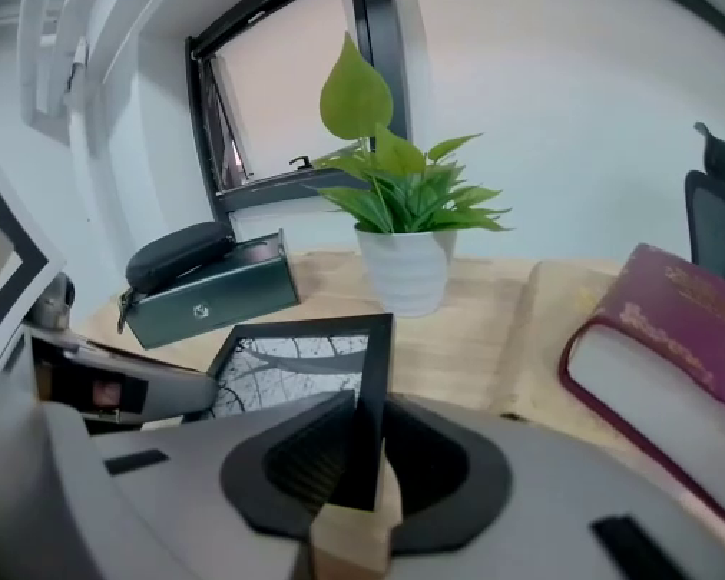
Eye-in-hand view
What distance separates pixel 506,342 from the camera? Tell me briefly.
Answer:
Pixel 506,342 lies at roughly 17.0 cm from the camera.
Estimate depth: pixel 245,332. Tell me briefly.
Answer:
In this image, the depth of pixel 245,332 is roughly 16.4 cm.
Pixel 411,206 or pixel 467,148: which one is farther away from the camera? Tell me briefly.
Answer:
Depth comparison of pixel 411,206 and pixel 467,148: the farther is pixel 467,148.
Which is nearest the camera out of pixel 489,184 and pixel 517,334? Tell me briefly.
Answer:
Looking at pixel 489,184 and pixel 517,334, the camera sits closer to pixel 517,334.
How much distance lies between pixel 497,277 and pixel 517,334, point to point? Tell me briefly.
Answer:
Pixel 497,277 and pixel 517,334 sit about 15.2 cm from each other.
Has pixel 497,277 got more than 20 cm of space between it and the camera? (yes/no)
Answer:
yes
